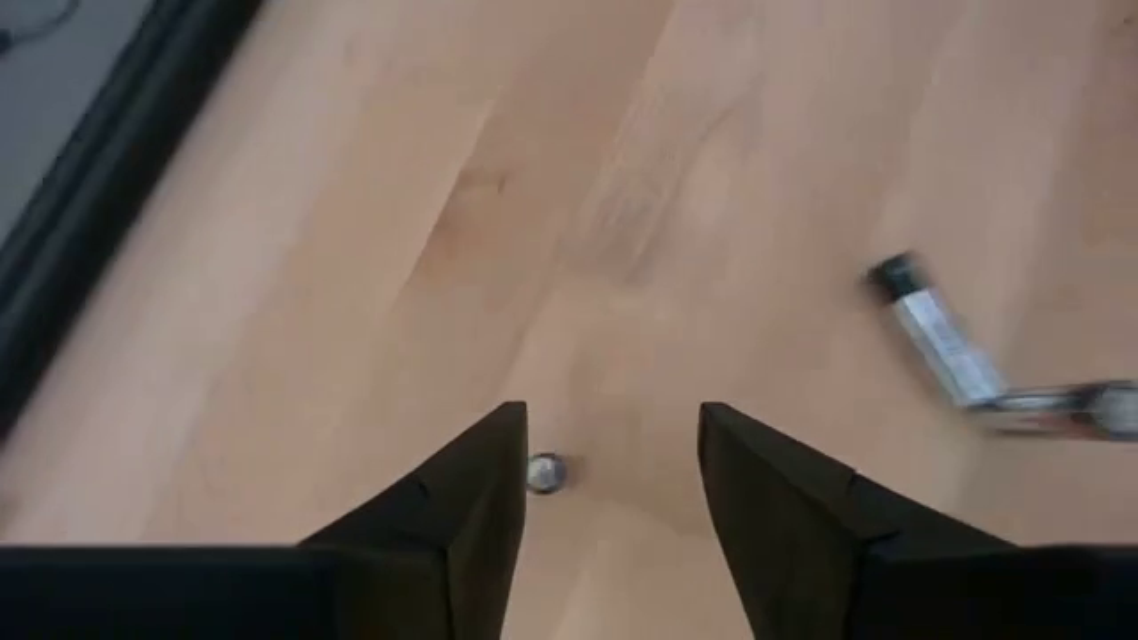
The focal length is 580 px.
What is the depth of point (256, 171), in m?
0.221
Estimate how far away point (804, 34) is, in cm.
20.7
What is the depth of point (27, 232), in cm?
20.6
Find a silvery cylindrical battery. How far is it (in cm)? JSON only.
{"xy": [962, 367], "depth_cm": 16.8}
